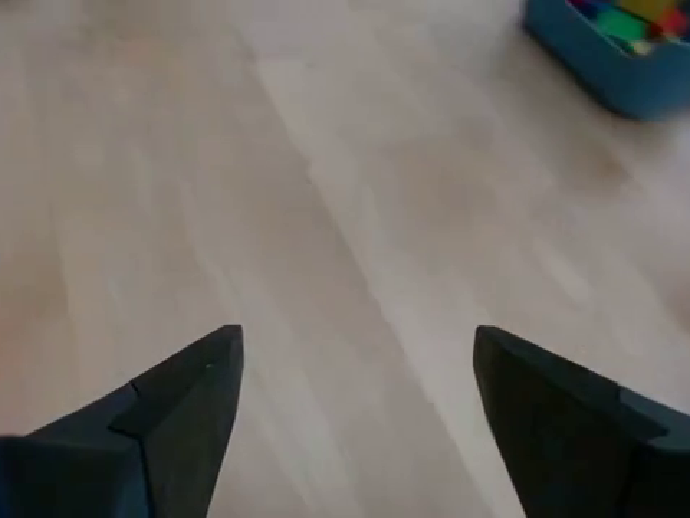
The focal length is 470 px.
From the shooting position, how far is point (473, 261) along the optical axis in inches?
9.95

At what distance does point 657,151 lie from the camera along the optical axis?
12.27 inches

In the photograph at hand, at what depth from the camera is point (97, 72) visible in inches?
11.52

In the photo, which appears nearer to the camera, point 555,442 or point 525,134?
point 555,442

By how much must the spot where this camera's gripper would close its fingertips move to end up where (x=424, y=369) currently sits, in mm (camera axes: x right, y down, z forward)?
(33, 32, 109)

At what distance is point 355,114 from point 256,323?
15.3cm

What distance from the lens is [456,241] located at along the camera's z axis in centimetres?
25.8

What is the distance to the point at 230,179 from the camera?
261mm

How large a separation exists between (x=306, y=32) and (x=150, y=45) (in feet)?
0.360

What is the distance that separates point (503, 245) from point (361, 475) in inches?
5.60

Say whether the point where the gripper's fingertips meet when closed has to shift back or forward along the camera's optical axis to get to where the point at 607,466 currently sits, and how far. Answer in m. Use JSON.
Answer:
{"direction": "back", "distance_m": 0.043}

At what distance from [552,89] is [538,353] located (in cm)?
29.7

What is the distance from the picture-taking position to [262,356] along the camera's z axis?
21.2 cm

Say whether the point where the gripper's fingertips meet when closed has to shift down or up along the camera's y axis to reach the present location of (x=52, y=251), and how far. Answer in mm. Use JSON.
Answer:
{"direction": "up", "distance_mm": 23}

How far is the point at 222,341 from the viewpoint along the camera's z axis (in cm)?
9.3

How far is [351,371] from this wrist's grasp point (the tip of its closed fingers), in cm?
11.0

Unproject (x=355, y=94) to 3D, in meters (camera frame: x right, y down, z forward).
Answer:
(0.007, -0.108, 0.308)

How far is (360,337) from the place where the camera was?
0.731ft

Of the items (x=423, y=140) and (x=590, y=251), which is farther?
(x=423, y=140)

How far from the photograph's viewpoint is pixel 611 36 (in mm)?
319

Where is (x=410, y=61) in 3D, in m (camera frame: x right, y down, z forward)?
(0.045, -0.139, 0.332)

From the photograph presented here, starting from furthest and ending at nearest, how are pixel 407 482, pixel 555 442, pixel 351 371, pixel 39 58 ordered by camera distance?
pixel 39 58 > pixel 351 371 > pixel 407 482 > pixel 555 442

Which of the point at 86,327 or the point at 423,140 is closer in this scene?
the point at 86,327

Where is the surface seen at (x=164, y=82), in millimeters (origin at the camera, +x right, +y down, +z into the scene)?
(-117, -114, 295)

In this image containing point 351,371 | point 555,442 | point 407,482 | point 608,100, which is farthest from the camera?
point 608,100

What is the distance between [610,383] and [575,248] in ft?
0.675

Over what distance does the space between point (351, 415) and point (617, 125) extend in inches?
10.39
